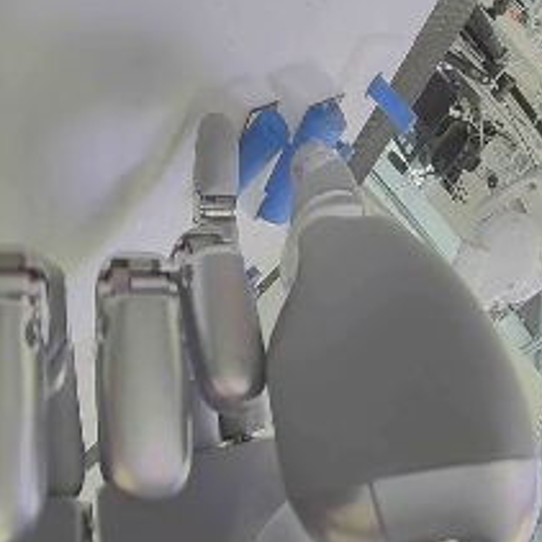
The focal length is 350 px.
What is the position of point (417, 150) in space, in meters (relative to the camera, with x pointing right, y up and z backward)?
(0.828, 0.535, -1.799)

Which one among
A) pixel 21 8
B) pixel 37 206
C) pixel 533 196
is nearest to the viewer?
pixel 21 8

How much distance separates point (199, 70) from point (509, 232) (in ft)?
1.30

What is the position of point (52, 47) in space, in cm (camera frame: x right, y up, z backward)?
(-5.0, 4.0, -6.3)

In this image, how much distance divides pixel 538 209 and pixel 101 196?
44.8 cm

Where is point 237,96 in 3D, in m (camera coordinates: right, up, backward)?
(-0.014, 0.057, -0.134)

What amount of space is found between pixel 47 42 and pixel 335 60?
157 mm

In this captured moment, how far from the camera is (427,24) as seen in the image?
0.31m

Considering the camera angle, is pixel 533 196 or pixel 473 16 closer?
pixel 533 196

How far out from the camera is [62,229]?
10.5 cm

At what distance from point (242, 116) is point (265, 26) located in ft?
0.12

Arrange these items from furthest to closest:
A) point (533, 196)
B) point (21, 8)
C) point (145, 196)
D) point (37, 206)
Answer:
point (533, 196), point (145, 196), point (37, 206), point (21, 8)

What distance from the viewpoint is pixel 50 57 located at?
0.06m

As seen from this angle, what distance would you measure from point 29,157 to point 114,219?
0.159 ft

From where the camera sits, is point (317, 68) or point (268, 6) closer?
point (268, 6)

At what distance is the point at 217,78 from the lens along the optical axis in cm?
11.8

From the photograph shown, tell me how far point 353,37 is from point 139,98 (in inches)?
5.52

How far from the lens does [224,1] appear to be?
0.09 metres

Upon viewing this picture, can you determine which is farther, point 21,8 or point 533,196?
point 533,196

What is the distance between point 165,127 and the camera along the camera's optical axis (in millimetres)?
113

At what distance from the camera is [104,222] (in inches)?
4.74

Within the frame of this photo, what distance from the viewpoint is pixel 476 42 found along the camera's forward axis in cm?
64.1

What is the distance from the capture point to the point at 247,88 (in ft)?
0.44
